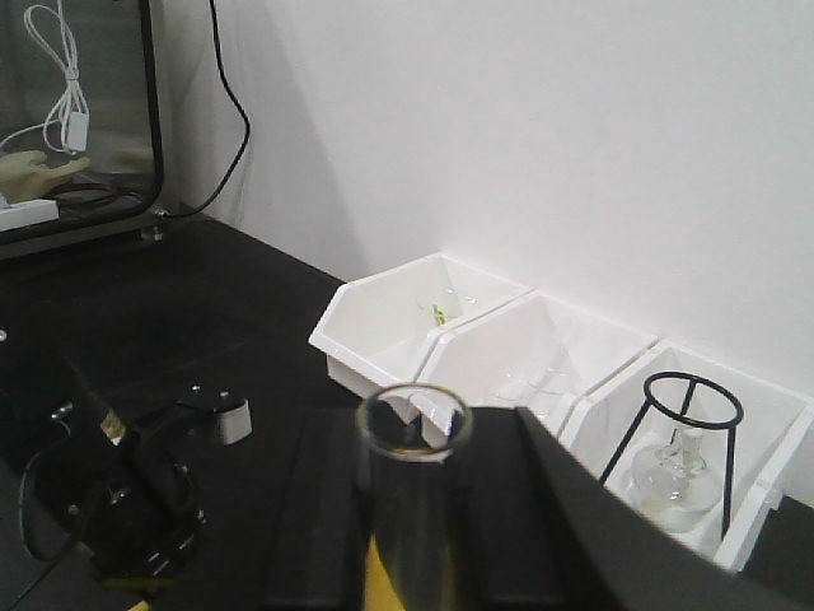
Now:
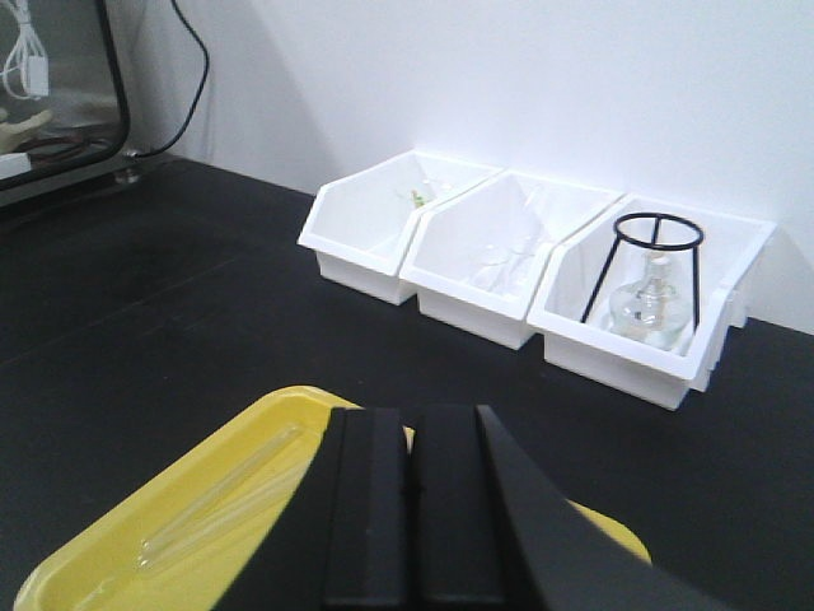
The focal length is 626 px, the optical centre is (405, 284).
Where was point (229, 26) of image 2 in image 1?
[275, 102]
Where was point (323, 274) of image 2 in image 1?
[331, 375]
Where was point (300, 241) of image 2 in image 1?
[311, 340]
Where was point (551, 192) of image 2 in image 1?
[580, 322]
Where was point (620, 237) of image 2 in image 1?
[649, 401]
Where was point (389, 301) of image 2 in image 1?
[397, 417]
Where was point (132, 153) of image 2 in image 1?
[161, 212]
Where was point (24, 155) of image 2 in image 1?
[54, 203]
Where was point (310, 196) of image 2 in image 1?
[334, 281]
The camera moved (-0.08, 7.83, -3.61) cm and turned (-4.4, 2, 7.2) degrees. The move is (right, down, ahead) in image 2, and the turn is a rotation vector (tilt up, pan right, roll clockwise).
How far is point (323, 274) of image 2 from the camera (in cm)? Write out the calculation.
Same point in image 1: (331, 375)
Lens distortion: small
Corrected for the turn = (331, 375) rotated by (4.4, -2, -7.2) degrees = (318, 337)
Shift in y = 337 - 274 = 63 px
Pixels from centre = 337 - 284 = 53 px
Depth = (focal length * move down - pixels from centre * move ahead) / shift = (626 * 7.83 - 53 * (-3.61)) / 63 = (4901.58 - (-191.33)) / 63 = 5092.91 / 63 = 80.8 cm
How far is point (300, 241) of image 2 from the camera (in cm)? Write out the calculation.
Same point in image 1: (311, 340)
Lens distortion: small
Corrected for the turn = (311, 340) rotated by (4.4, -2, -7.2) degrees = (294, 305)
Shift in y = 305 - 241 = 64 px
Pixels from centre = 305 - 284 = 21 px
Depth = (focal length * move down - pixels from centre * move ahead) / shift = (626 * 7.83 - 21 * (-3.61)) / 64 = (4901.58 - (-75.81)) / 64 = 4977.39 / 64 = 77.8 cm
